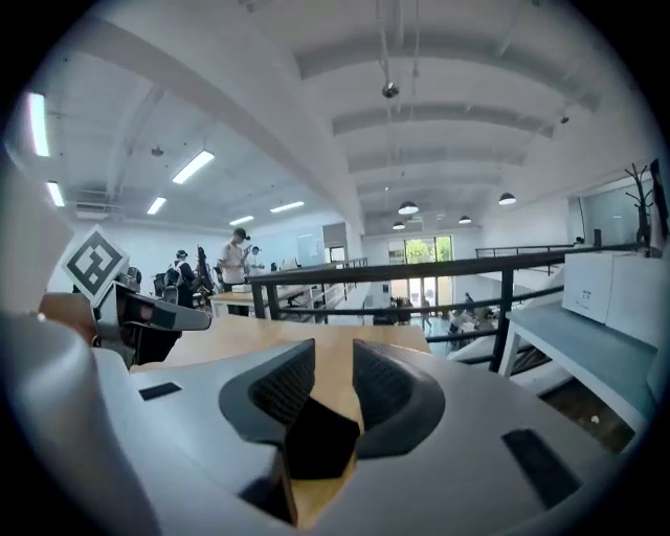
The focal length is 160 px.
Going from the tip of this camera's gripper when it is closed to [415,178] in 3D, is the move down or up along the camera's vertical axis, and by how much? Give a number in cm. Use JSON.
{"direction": "up", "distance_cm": 289.6}

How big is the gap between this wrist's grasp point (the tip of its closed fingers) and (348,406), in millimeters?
313

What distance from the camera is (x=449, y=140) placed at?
2.82m

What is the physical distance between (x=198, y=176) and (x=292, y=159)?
3787mm

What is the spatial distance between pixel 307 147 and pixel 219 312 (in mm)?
2421

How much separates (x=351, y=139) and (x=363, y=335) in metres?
3.93

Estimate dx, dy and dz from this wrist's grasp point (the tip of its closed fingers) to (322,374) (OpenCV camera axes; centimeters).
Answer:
(-2.7, 26.1, 29.1)

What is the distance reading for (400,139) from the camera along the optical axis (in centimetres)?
300.1

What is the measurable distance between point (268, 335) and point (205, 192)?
5677 millimetres

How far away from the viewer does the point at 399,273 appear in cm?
74.0

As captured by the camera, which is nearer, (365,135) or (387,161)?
(365,135)

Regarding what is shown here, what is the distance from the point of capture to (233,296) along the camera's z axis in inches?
61.32

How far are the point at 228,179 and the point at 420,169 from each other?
5603 millimetres

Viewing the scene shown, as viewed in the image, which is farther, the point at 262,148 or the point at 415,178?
the point at 415,178

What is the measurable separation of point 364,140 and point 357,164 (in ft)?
3.16

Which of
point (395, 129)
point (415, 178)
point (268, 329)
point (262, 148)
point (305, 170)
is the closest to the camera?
point (268, 329)

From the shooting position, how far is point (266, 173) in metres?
3.86

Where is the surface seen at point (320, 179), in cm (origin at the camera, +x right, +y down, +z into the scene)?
(-20.3, -123.7, 214.5)

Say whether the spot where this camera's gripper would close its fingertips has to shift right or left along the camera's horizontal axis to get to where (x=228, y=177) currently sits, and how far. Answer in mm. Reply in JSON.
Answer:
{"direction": "left", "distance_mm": 2961}

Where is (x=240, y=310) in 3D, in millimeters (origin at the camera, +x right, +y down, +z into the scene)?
(-1363, 667, 2041)

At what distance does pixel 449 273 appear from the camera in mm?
667

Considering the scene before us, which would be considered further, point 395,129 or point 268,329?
point 395,129

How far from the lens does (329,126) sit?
102.00 inches

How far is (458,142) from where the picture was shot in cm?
281.4

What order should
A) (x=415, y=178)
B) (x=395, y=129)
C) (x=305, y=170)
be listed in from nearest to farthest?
(x=305, y=170) < (x=395, y=129) < (x=415, y=178)

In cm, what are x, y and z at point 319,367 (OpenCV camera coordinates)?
(-4.5, 31.4, 42.8)

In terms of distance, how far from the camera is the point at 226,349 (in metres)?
0.52
